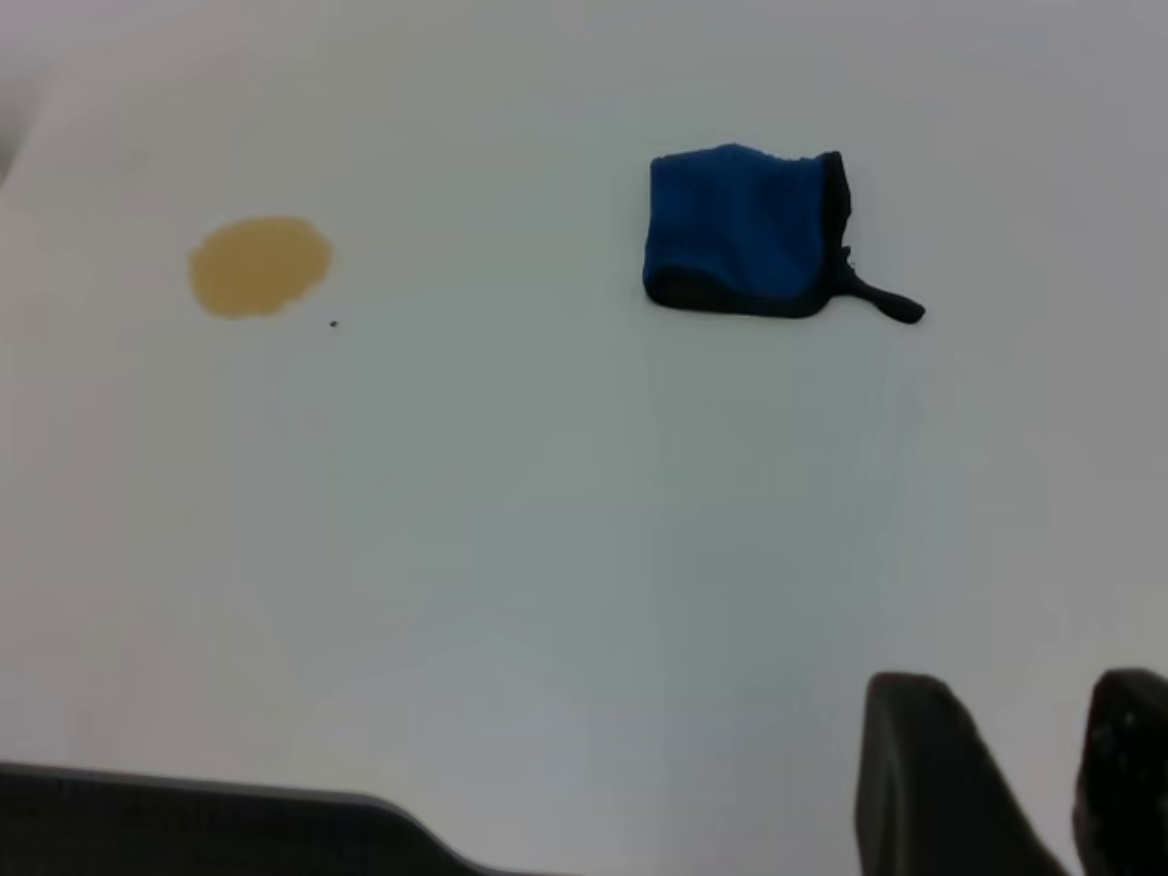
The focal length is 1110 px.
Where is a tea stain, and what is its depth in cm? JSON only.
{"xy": [261, 267], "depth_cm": 61.9}
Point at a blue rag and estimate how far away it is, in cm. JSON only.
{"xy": [745, 229], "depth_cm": 61.3}
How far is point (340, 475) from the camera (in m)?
0.55
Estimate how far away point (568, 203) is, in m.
0.64
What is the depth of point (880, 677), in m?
0.49
